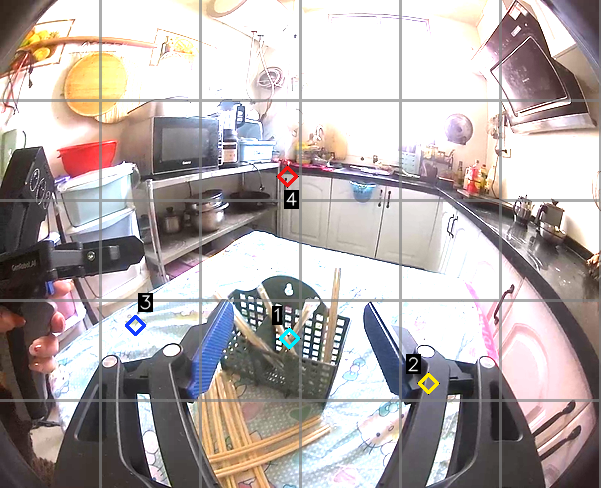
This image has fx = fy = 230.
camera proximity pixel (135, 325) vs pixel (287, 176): pixel (135, 325)
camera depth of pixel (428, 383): 6 centimeters
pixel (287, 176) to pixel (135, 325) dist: 163 centimeters
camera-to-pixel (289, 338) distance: 25 centimeters
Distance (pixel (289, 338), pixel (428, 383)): 20 centimeters
